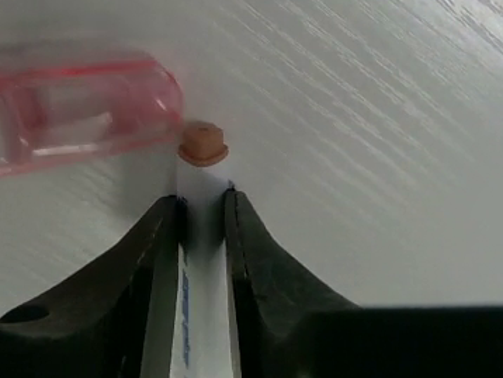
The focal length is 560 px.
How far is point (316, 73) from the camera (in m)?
0.14
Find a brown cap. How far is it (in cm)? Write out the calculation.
Position in the image: (201, 148)
Opposite edges: (182, 139), (227, 150)
Size in pixels = √((227 − 182)² + (150 − 139)²) = 46 px
Real size ≈ 1.2 cm
Depth = focal length × real size ÷ size in pixels = 560 × 1.2 ÷ 46 = 14.6 cm
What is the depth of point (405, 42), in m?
0.14
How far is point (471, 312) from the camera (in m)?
0.03
